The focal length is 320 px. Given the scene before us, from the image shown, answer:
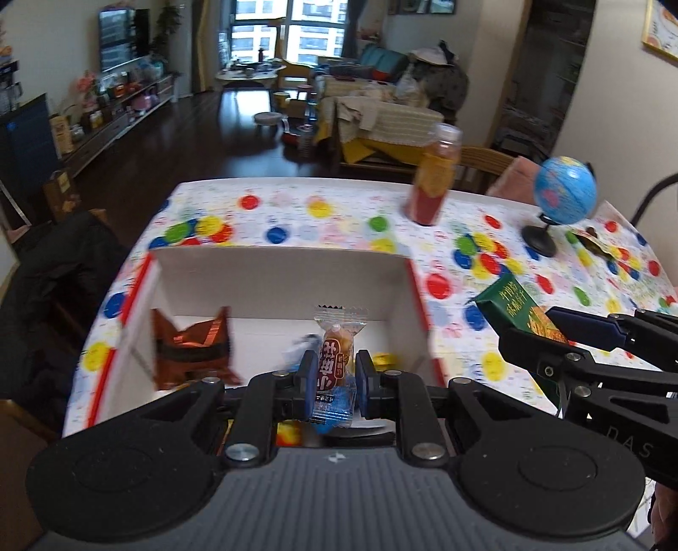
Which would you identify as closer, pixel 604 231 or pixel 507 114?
pixel 604 231

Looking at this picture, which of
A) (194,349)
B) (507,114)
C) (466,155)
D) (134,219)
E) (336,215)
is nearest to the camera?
(194,349)

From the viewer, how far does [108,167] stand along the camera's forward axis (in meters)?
2.064

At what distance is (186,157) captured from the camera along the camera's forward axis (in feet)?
7.368

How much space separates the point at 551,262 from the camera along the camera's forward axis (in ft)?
1.782

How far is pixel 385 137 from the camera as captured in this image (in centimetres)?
189.2

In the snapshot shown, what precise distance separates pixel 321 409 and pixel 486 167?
40.39 inches

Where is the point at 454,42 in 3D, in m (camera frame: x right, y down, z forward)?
(0.877, -1.768, 1.716)

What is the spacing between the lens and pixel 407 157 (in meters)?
2.016

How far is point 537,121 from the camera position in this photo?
290.1 cm

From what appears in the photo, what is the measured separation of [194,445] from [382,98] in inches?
91.23

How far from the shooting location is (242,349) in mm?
344

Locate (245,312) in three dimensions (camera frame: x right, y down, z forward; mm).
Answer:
(-106, 35, 366)

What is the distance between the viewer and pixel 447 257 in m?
0.502

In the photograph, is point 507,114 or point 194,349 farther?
point 507,114

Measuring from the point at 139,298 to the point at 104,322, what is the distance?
14.6 centimetres

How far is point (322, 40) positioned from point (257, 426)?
507.1 cm

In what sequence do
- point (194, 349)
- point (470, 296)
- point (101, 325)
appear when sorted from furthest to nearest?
point (470, 296), point (101, 325), point (194, 349)

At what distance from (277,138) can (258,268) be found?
266.9 cm

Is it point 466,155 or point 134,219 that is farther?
point 134,219

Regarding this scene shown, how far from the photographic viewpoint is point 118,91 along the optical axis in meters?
2.155

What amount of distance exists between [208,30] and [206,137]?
237.5cm

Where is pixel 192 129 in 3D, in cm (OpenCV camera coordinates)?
(-142.0, -152.2, 267.0)
